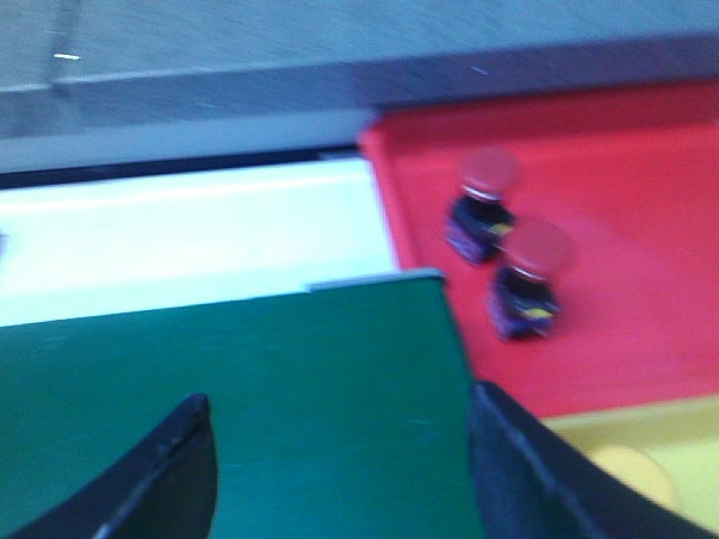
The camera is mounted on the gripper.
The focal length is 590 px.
The side of the gripper that the red tray @ (619,161) is on is the right.
Measured against the claw, the red button @ (540,249) lies right.
Depth-wise, along the approach, the red tray @ (619,161) lies in front of the fingers by 37.6 centimeters.
Along the gripper's pointing direction, the red button @ (540,249) lies ahead of the fingertips by 21.3 centimeters.
